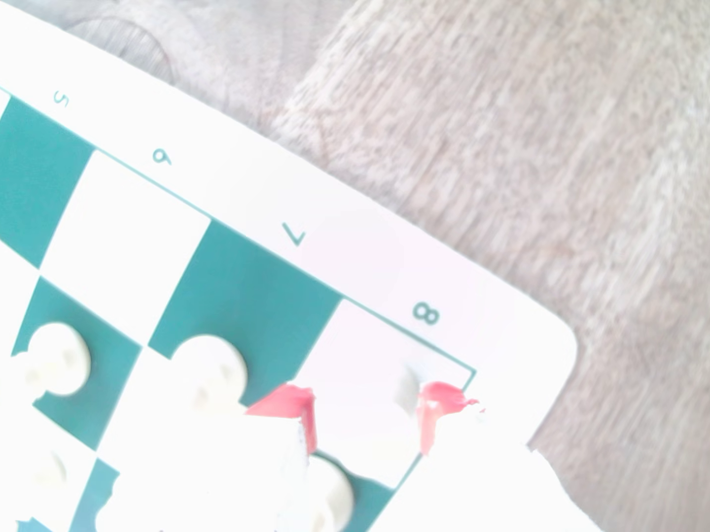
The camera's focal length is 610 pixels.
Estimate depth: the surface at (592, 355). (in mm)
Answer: 145 mm.
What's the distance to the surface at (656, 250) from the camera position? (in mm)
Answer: 143 mm.
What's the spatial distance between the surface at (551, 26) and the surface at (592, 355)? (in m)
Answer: 0.086 m.
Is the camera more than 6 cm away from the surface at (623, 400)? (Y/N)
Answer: Y.
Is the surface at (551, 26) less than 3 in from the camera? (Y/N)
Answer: N.
